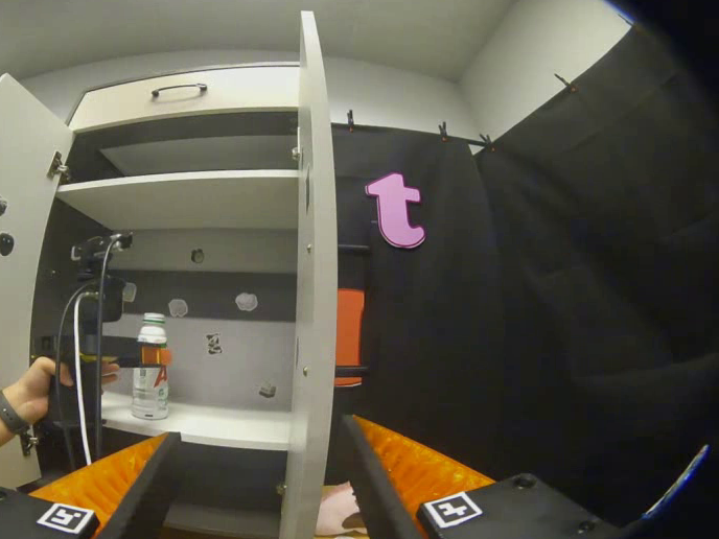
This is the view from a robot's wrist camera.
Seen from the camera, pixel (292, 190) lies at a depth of 57.7cm.
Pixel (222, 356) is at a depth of 73.1cm.
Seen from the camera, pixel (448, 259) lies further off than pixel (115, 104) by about 59.3cm.
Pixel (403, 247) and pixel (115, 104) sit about 91.8cm from each other.
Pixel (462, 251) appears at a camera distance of 109.7cm.
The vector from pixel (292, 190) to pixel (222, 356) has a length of 47.9cm.
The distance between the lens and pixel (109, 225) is 65.7cm.
